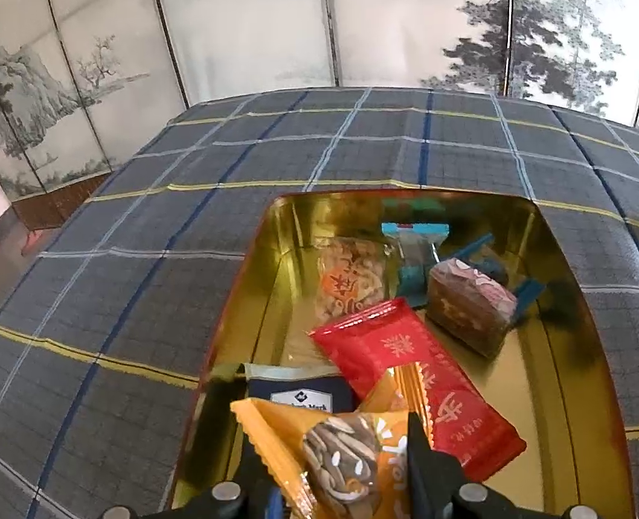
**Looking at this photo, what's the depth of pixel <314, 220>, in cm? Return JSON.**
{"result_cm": 25.3}

